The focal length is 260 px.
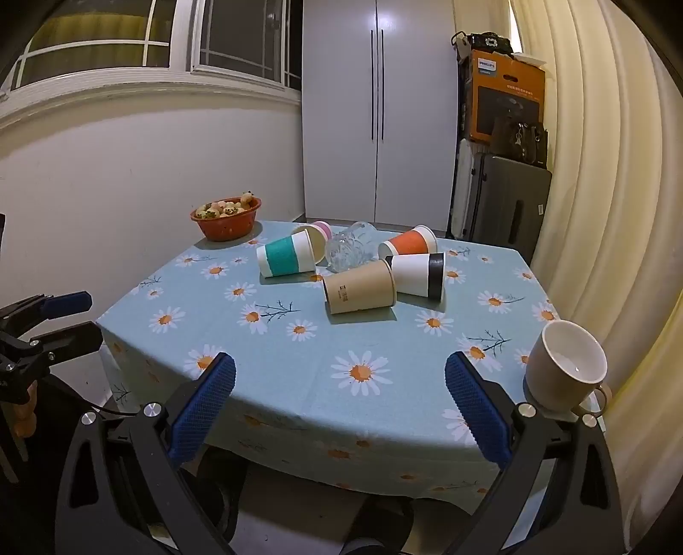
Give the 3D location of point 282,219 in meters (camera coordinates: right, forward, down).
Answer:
(-0.356, 1.619, -0.413)

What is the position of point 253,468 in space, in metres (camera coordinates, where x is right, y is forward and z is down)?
(-0.205, 0.494, 0.448)

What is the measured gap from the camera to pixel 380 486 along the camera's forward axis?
0.962 ft

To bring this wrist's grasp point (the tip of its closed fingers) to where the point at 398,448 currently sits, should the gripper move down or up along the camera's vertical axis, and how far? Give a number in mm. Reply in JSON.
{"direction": "down", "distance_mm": 121}

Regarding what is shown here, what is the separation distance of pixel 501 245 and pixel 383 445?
121.6cm

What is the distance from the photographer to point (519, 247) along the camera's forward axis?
3.497 feet

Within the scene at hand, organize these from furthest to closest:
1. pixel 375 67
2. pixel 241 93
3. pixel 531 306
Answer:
1. pixel 375 67
2. pixel 241 93
3. pixel 531 306

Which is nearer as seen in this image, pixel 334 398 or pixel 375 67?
pixel 334 398

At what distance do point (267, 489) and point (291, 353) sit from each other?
43.5 cm

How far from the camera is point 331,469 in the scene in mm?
288

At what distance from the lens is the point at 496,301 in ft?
1.245

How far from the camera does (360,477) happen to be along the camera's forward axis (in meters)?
0.284

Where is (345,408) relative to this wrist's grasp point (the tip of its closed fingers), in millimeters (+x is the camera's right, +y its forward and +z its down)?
(7, 107, 85)

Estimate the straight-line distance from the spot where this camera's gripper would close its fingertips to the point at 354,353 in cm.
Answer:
17.9

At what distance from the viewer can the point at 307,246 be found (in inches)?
16.38

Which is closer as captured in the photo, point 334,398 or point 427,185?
point 334,398

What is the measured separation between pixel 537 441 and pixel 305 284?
40.0cm

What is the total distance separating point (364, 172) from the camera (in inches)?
62.76

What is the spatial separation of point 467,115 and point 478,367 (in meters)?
1.469

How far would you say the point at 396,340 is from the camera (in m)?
0.317

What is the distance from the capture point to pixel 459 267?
477mm

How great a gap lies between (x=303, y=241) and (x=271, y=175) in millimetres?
1147

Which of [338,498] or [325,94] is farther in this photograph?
[325,94]

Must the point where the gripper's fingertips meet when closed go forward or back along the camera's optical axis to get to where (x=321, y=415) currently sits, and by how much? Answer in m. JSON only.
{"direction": "forward", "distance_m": 0.100}

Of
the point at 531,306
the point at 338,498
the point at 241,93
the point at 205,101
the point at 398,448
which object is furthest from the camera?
the point at 241,93

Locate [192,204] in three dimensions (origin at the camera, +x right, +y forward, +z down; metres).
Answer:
(-0.551, 0.849, -0.300)

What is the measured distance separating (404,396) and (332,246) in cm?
28.0
